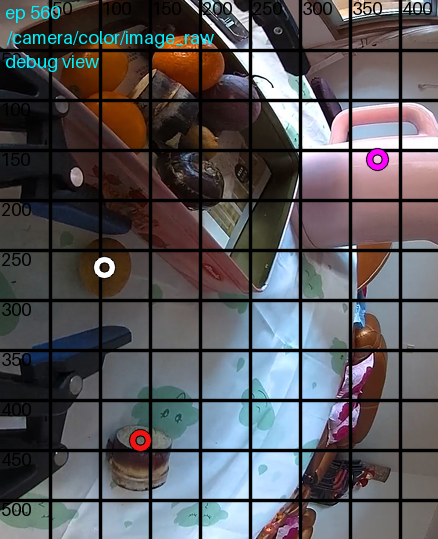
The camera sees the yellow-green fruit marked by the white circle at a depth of 4.1 in.
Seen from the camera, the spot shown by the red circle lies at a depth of 4.7 in.
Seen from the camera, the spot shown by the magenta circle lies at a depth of 8.8 in.
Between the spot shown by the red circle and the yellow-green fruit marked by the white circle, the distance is 4.1 in.
